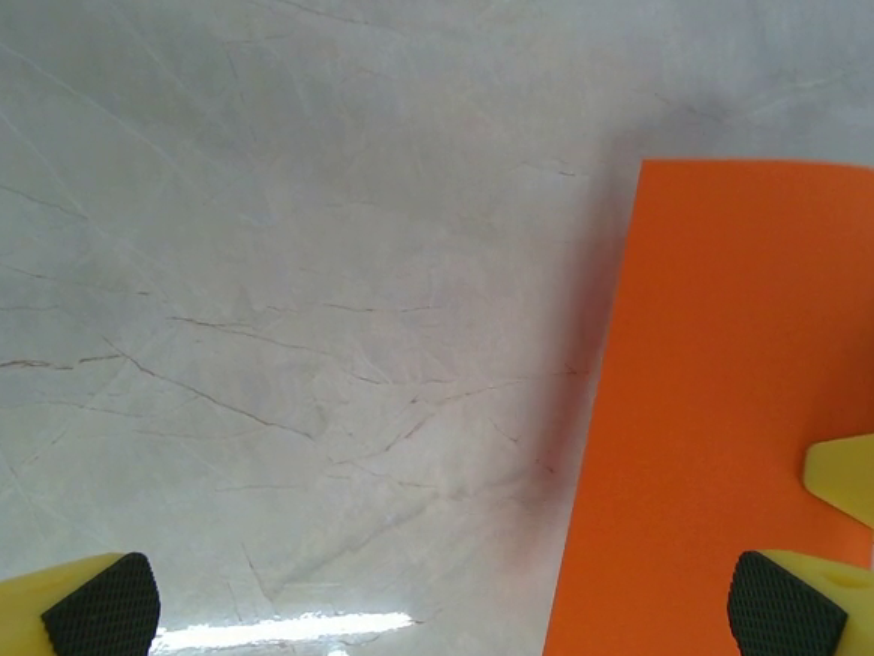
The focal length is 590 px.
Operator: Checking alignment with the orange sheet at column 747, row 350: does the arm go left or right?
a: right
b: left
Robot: a
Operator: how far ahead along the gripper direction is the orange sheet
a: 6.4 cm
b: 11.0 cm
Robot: b
